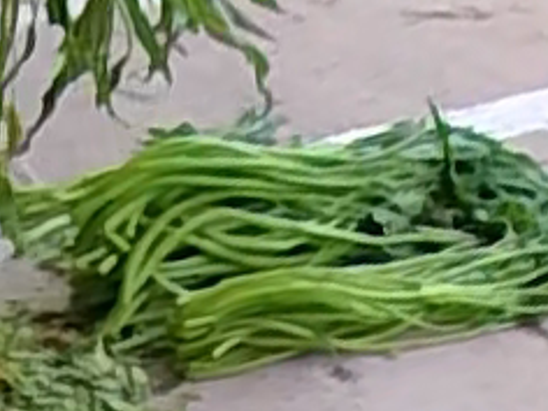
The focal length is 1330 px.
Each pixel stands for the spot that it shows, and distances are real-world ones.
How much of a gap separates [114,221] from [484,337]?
13.83 inches

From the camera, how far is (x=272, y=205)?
129.4 cm

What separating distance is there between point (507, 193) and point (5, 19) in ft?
1.91

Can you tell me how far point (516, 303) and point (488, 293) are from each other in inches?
1.09

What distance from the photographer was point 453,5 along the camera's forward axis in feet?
6.62

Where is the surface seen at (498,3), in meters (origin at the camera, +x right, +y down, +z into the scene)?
(0.357, -0.322, 2.115)

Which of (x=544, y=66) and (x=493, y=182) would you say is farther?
(x=544, y=66)

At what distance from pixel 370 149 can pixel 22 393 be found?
456mm

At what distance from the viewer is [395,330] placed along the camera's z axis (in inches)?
47.01

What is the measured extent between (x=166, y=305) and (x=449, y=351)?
0.27m

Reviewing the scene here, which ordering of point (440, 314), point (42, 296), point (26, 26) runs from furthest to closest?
point (42, 296) > point (440, 314) > point (26, 26)

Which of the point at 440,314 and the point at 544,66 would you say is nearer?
the point at 440,314

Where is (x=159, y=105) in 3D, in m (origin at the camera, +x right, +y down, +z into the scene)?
(-0.142, -0.123, 1.660)

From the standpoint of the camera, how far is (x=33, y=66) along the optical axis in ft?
3.50

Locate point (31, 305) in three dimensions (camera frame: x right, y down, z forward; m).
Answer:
(-0.236, 0.098, 1.310)

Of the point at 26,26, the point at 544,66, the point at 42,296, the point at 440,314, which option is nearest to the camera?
the point at 26,26

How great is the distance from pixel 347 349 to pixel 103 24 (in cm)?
35.6

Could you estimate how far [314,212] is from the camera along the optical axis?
128.8 cm

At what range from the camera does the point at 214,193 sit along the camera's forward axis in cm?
127.0

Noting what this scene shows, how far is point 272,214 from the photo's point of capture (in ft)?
4.24

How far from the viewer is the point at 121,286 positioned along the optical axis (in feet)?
3.98

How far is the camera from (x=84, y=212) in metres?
1.23

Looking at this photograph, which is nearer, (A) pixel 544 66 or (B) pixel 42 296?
(B) pixel 42 296
